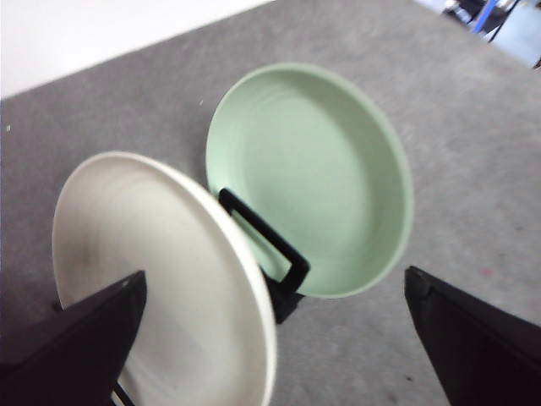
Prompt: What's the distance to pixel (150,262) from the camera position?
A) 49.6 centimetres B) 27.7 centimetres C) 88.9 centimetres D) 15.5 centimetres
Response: B) 27.7 centimetres

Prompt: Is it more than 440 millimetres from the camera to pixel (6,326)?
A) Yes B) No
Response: B) No

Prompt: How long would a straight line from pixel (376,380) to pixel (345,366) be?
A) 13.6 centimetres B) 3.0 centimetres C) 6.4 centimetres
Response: B) 3.0 centimetres

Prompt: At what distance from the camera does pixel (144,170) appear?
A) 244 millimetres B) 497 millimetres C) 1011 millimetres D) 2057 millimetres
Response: A) 244 millimetres

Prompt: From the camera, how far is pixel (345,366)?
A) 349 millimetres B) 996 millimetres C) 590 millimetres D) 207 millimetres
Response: A) 349 millimetres

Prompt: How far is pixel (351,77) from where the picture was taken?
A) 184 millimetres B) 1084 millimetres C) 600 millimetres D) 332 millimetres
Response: C) 600 millimetres

